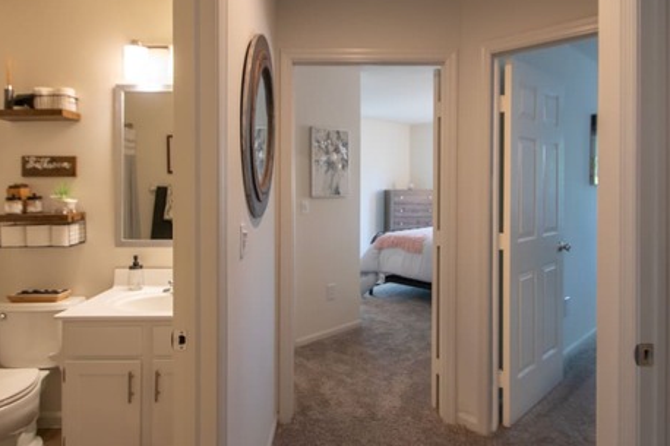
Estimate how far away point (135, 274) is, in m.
2.389
